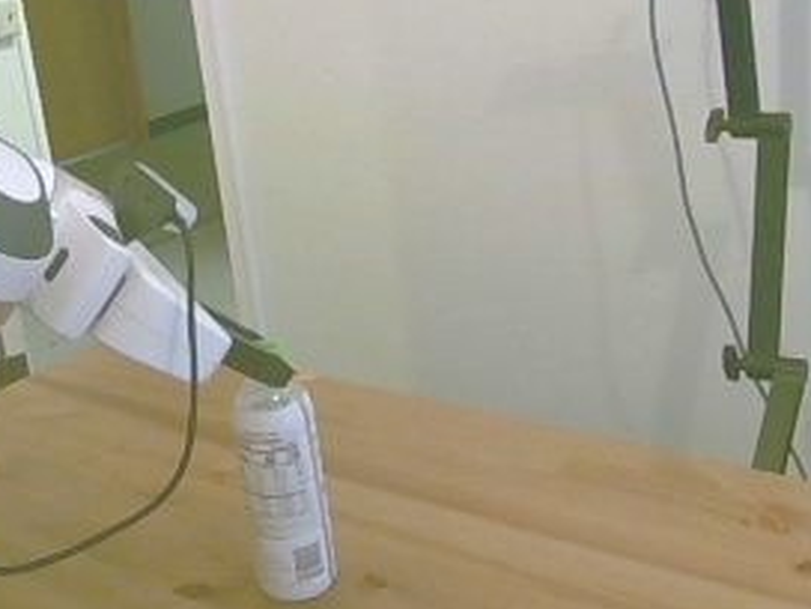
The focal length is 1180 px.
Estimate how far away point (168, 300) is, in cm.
68.9
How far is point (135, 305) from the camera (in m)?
0.69
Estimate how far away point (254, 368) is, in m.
0.81
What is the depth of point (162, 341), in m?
0.69
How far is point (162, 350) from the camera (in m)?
0.69
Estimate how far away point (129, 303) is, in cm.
68.7
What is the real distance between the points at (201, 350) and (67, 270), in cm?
9.2
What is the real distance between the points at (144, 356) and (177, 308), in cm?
3.4
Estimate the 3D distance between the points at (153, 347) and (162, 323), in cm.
1.5
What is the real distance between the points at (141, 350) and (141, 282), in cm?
4.0
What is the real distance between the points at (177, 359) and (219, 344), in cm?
2.7
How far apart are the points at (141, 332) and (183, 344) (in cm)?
2.6
